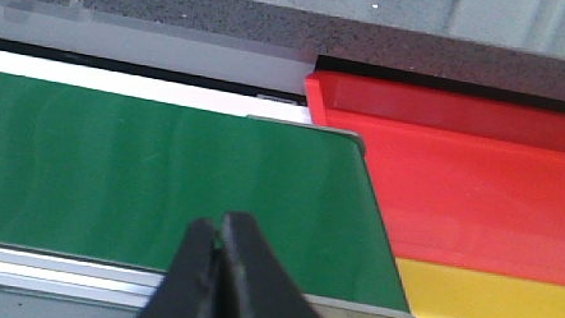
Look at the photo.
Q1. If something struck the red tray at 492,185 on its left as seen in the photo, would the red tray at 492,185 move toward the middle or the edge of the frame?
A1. the edge

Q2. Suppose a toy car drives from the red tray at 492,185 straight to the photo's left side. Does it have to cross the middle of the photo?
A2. yes

